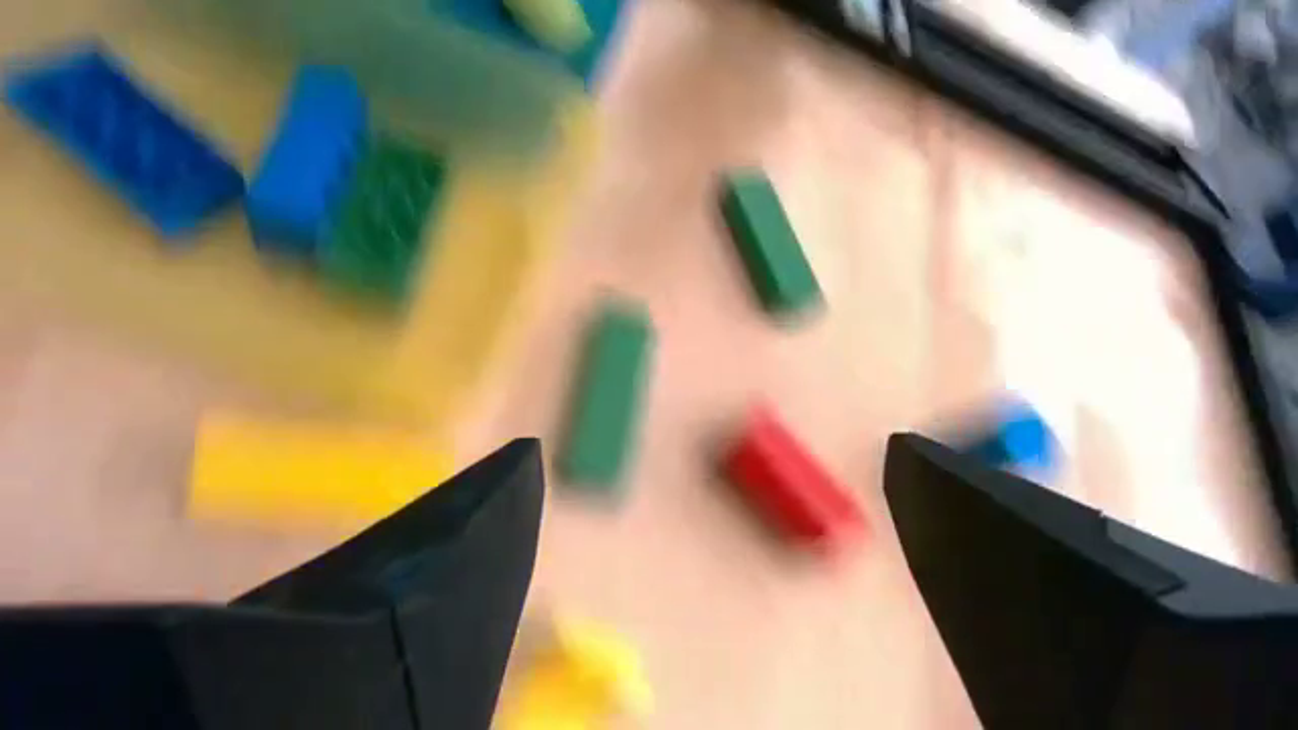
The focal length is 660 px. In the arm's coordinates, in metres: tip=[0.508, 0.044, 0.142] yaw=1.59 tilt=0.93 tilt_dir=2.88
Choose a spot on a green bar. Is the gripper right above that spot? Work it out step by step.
Green bar: at (605, 396)
Spot straight below the gripper: (535, 609)
Gap right in the image: about 0.015 m
Gap up in the image: about 0.075 m
Image right, in the arm's axes = (cos(yaw), sin(yaw)) = (cos(1.59), sin(1.59)) = (-0.019, 1.000)
Image up, in the arm's axes = (-sin(yaw), cos(yaw)) = (-1.000, -0.019)
Move = gap right * image right + gap up * image up = 0.015 * (-0.019, 1.000) + 0.075 * (-1.000, -0.019) = (-0.075, 0.014) m
Goal = tip + move = (0.508, 0.044) + (-0.075, 0.014) = (0.433, 0.058) m
Length of the move = sqrt((-0.075)^2 + 0.014^2) = 0.076 m
Lined up (within 0.02 m)? 0.076 >= 0.02, so no
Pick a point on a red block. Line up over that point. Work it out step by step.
Red block: at (789, 483)
Spot straight below the gripper: (535, 609)
Gap right in the image: about 0.086 m
Gap up in the image: about 0.046 m
Image right, in the arm's axes = (cos(yaw), sin(yaw)) = (cos(1.59), sin(1.59)) = (-0.019, 1.000)
Image up, in the arm's axes = (-sin(yaw), cos(yaw)) = (-1.000, -0.019)
Move = gap right * image right + gap up * image up = 0.086 * (-0.019, 1.000) + 0.046 * (-1.000, -0.019) = (-0.048, 0.085) m
Goal = tip + move = (0.508, 0.044) + (-0.048, 0.085) = (0.460, 0.129) m
Length of the move = sqrt((-0.048)^2 + 0.085^2) = 0.098 m
Lined up before moving (within 0.02 m)? 0.098 >= 0.02, so no
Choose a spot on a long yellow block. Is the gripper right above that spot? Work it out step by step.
Long yellow block: at (305, 471)
Spot straight below the gripper: (535, 609)
Gap right in the image: about -0.078 m
Gap up in the image: about 0.033 m
Image right, in the arm's axes = (cos(yaw), sin(yaw)) = (cos(1.59), sin(1.59)) = (-0.019, 1.000)
Image up, in the arm's axes = (-sin(yaw), cos(yaw)) = (-1.000, -0.019)
Move = gap right * image right + gap up * image up = -0.078 * (-0.019, 1.000) + 0.033 * (-1.000, -0.019) = (-0.032, -0.079) m
Goal = tip + move = (0.508, 0.044) + (-0.032, -0.079) = (0.476, -0.035) m
Length of the move = sqrt((-0.032)^2 + (-0.079)^2) = 0.085 m
Lined up (within 0.02 m)? 0.085 >= 0.02, so no
